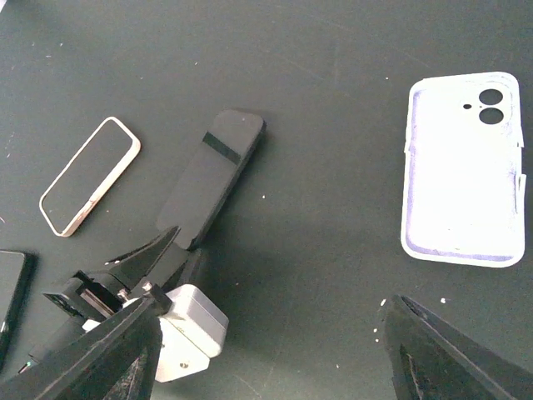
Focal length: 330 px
Seen from the wrist camera, if the arm fetches the black phone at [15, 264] and brings it back to the gripper's starting point, is the trip out a move to the left?
=> yes
If the gripper visits the black phone and then comes home, is the homeward part of the trip rightward as seen from the wrist camera?
=> yes
